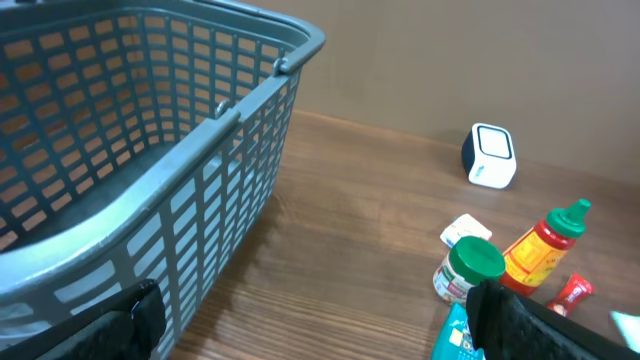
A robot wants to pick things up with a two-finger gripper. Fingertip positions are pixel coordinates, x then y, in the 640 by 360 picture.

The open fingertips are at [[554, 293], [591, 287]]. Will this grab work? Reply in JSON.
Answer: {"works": false, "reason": "slips"}

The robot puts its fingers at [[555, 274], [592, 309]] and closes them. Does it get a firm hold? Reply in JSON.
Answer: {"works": true}

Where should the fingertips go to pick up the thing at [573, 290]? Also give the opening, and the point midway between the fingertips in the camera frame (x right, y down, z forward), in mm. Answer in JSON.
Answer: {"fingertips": [[556, 282], [586, 307]], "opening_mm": 48, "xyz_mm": [389, 177, 500]}

